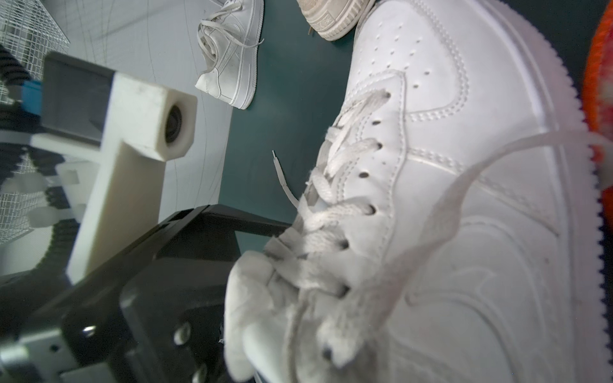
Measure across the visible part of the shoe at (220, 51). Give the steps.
Physical size ≈ 10.4 cm
Edge pixels: (201, 49), (256, 55)
Size in the image = √((256 − 201)² + (55 − 49)²) = 55 px
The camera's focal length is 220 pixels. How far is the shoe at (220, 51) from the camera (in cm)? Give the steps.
Depth = focal length × physical size / size in the image = 220 × 10.4 / 55 = 41.6 cm
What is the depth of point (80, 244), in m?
0.09
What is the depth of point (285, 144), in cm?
32.0
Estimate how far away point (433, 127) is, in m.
0.09
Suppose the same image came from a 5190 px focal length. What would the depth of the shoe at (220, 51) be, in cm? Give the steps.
Depth = focal length × physical size / size in the image = 5190 × 10.4 / 55 = 981.4 cm
